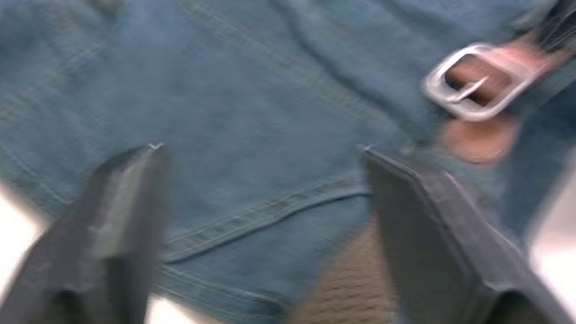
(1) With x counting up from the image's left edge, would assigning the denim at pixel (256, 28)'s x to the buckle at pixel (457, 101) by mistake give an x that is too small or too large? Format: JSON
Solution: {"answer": "too small"}
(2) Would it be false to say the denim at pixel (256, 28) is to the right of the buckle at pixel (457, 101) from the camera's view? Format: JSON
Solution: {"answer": "yes"}
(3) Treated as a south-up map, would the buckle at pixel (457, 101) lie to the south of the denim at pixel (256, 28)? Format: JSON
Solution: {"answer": "no"}
